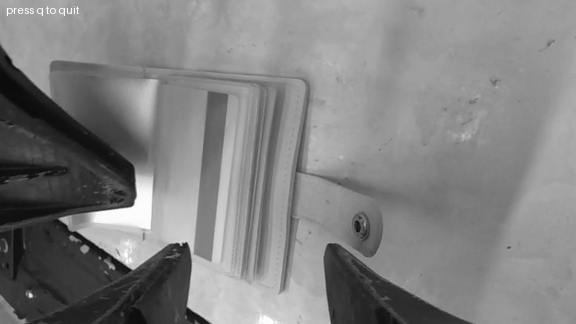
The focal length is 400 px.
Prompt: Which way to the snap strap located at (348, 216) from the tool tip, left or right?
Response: Right

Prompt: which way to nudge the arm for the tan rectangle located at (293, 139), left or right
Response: Right

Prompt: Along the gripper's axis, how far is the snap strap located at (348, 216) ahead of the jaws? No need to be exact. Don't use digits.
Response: Twenty-three millimetres

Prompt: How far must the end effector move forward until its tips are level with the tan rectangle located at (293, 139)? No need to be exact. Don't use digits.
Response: Fifty-six millimetres

